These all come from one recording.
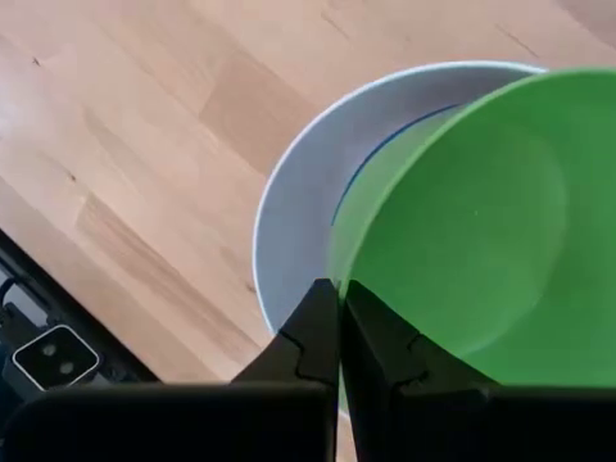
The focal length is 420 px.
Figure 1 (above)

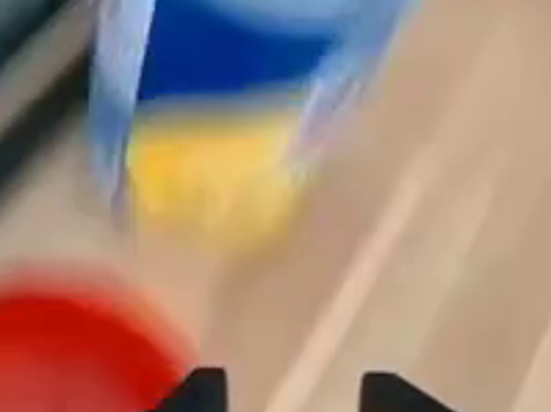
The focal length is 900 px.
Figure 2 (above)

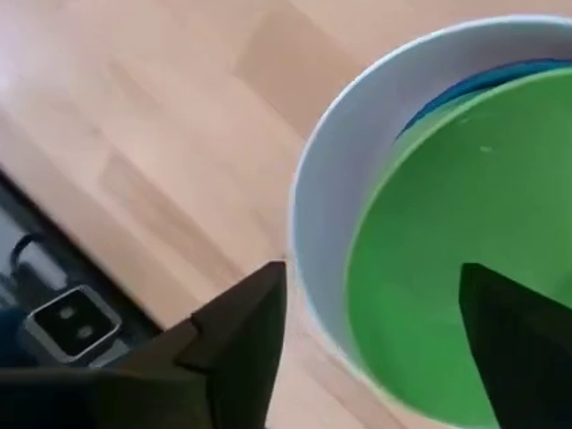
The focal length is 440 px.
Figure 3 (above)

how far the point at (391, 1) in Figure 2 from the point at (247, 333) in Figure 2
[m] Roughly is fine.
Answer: 0.17 m
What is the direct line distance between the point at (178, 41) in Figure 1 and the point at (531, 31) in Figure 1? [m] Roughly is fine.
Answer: 0.18 m
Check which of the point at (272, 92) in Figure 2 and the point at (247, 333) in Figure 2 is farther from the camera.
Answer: the point at (247, 333) in Figure 2
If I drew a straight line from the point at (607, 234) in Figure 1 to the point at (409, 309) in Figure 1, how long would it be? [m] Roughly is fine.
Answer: 0.07 m
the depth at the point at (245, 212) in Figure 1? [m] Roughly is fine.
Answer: 0.25 m
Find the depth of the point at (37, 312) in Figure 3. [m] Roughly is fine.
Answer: 0.31 m
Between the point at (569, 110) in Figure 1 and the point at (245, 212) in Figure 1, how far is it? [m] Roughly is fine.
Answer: 0.17 m
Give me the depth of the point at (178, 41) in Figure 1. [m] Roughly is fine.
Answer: 0.23 m
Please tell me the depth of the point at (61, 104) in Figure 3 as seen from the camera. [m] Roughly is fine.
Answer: 0.31 m
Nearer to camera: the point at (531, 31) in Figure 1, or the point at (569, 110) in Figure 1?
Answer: the point at (569, 110) in Figure 1
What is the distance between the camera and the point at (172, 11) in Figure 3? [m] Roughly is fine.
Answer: 0.24 m
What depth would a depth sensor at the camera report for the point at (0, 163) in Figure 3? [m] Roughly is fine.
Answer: 0.35 m
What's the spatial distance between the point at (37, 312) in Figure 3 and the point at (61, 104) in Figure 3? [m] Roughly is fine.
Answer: 0.14 m
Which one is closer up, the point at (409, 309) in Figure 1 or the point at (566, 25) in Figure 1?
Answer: the point at (409, 309) in Figure 1
